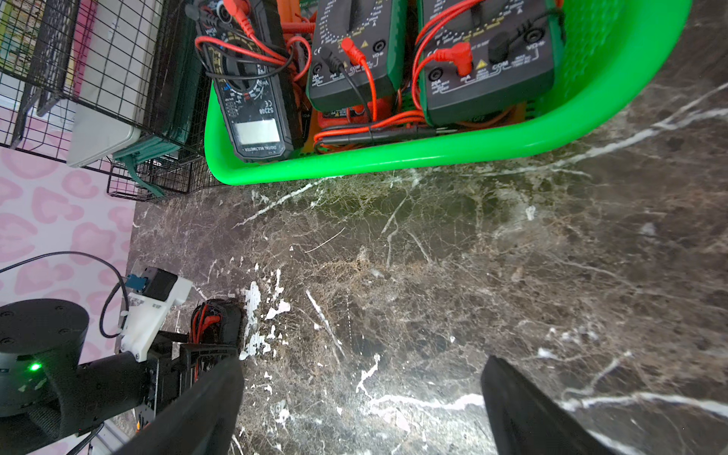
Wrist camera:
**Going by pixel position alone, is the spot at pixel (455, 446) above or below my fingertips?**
Below.

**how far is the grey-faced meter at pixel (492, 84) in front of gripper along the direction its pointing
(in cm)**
10.9 cm.

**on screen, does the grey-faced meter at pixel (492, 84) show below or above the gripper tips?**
Above.

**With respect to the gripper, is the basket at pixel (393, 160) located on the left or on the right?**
Right.

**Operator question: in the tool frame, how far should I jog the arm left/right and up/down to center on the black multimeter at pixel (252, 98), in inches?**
Left: 3.7 in, then up: 3.3 in.

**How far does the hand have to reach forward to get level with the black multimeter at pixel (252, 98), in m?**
0.175 m.

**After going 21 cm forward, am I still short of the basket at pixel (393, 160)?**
No.

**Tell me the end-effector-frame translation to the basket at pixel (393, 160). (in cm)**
Right: 2.0 cm, then up: 5.1 cm, then forward: 10.5 cm.

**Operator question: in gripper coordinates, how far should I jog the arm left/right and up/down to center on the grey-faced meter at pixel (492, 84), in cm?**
Right: 7.7 cm, then up: 9.1 cm.

